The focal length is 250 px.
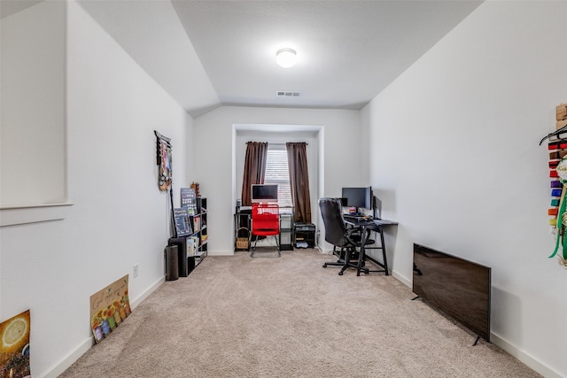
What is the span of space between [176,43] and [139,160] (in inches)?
49.3

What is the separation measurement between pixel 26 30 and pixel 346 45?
260 cm

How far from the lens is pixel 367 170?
14.6 feet

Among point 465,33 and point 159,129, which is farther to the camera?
point 159,129

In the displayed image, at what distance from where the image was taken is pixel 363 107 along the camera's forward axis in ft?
15.1

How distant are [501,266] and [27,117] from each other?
136 inches

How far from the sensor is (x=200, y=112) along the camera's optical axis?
4.41 m

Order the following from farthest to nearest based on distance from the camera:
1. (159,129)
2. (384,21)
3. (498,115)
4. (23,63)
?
(159,129), (384,21), (498,115), (23,63)

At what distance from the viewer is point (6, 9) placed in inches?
60.9

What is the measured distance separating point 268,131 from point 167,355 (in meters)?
4.26

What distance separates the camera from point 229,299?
268 cm

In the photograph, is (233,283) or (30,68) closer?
(30,68)

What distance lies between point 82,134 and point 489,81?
10.2 ft

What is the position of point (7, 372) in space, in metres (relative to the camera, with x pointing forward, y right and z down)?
(1.25, -1.39, 0.92)

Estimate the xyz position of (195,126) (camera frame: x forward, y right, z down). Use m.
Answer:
(4.52, -1.61, -1.15)

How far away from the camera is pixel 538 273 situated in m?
1.61

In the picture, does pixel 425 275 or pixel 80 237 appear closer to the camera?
pixel 80 237

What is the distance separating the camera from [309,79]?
3439mm

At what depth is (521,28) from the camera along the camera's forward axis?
170 cm

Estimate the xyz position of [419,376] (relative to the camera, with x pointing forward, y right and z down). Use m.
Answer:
(1.56, 0.85, 1.18)

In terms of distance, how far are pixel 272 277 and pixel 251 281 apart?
0.30m

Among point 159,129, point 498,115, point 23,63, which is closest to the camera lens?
point 23,63

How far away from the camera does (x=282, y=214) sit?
205 inches
